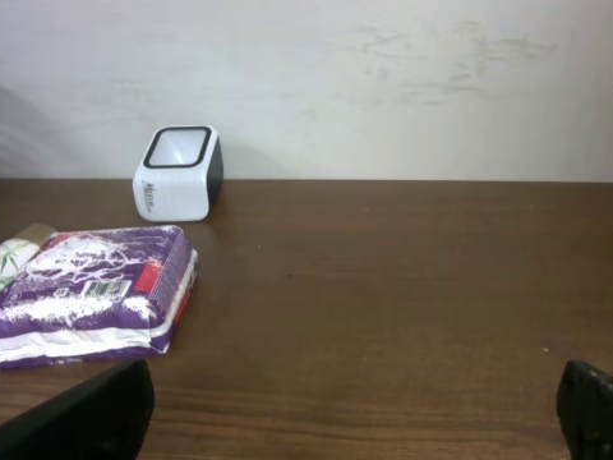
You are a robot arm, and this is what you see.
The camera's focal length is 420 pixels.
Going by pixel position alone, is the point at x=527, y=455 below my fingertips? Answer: Yes.
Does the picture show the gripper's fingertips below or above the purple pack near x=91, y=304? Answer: Below.
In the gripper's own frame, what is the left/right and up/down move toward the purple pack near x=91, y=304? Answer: 19.1 centimetres left, 10.3 centimetres down.
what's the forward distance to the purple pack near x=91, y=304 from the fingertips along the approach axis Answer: 17.6 centimetres.
